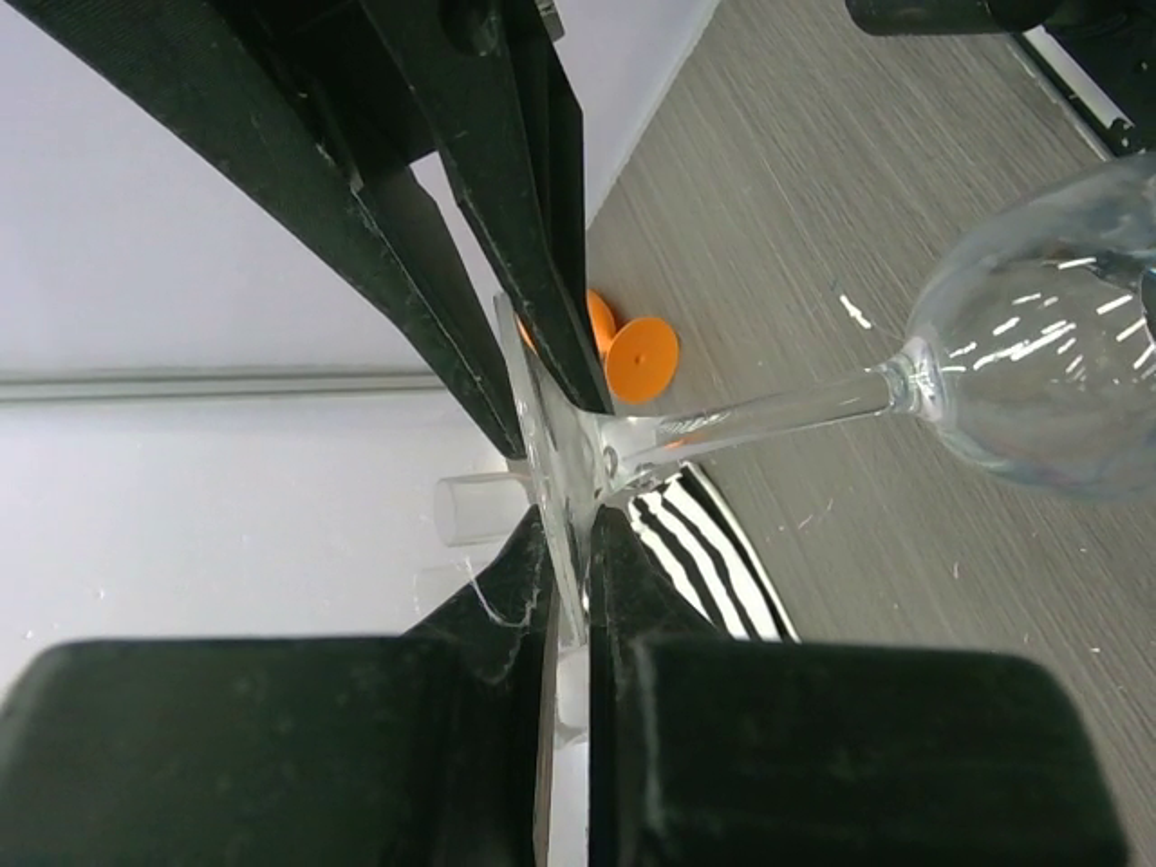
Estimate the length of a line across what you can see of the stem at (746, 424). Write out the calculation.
Real span ≈ 6.3 cm
Endpoints: (606, 455), (910, 389)
Span in pixels = √((910 - 606)² + (455 - 389)²) = 311 px
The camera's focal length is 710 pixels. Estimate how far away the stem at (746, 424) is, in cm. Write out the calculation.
Depth = focal length × real span / span in pixels = 710 × 6.3 / 311 = 14.4 cm
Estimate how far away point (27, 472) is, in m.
0.737
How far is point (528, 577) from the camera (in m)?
0.100
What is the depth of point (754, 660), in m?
0.034
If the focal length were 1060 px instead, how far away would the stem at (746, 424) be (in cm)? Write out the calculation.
Depth = focal length × real span / span in pixels = 1060 × 6.3 / 311 = 21.5 cm
